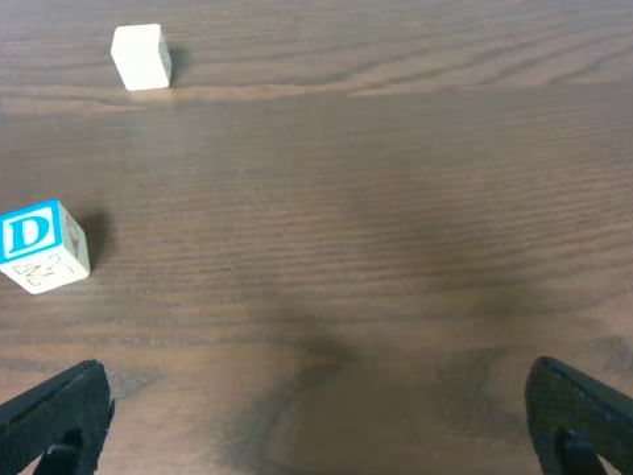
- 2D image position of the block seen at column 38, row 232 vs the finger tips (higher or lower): higher
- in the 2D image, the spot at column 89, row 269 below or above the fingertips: above
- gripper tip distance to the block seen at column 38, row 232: 6.5 inches
